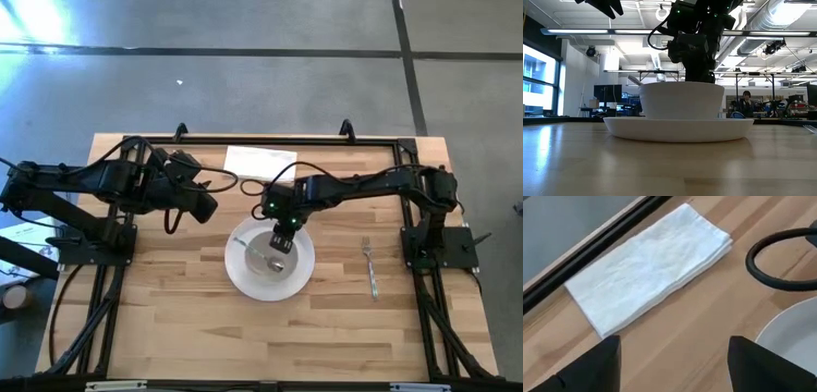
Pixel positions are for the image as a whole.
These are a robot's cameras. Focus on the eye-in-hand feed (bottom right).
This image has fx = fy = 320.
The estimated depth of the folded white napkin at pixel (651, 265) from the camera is 0.471 metres.
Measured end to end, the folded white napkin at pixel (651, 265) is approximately 0.238 metres.
